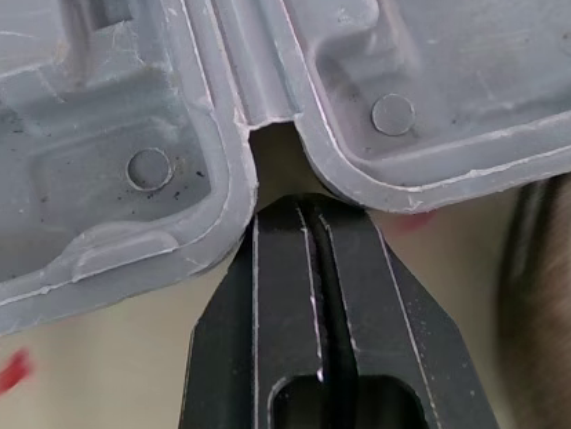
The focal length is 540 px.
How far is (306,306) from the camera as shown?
0.218 ft

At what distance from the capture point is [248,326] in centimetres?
6.4

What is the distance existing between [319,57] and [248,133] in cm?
2.0

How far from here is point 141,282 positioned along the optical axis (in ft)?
0.253

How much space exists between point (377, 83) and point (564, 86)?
0.116ft

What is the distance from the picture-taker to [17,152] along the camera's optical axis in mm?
98

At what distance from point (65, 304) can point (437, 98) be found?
2.90 inches

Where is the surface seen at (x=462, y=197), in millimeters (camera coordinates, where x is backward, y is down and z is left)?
(-83, -3, -26)

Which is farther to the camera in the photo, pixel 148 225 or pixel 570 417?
pixel 570 417

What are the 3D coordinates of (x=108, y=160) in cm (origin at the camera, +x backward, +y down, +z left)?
(-9.8, -1.0, 3.3)

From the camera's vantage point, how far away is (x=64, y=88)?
0.090 meters

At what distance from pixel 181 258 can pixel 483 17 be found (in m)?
0.075

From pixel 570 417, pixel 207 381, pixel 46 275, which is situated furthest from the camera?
pixel 570 417

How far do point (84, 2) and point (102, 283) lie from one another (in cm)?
5.0

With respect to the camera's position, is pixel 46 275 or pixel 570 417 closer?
pixel 46 275

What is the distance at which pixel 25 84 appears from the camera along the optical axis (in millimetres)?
90

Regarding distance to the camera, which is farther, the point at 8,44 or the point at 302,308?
the point at 8,44

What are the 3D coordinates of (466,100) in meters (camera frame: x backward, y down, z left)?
(-0.102, -0.021, -0.034)

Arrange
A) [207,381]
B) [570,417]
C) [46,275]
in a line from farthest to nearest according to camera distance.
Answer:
[570,417] > [46,275] > [207,381]

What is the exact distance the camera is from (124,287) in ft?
0.253

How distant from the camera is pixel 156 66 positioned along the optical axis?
0.305 ft

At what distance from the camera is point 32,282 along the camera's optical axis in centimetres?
7.9
